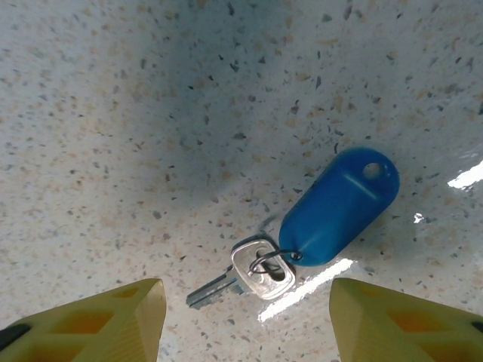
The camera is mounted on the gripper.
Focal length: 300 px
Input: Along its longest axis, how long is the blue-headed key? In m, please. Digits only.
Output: 0.043
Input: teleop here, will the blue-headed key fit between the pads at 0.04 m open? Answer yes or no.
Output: yes
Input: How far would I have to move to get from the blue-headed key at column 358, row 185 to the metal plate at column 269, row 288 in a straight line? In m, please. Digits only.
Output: 0.054
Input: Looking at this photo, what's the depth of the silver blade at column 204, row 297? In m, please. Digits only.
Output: 0.128
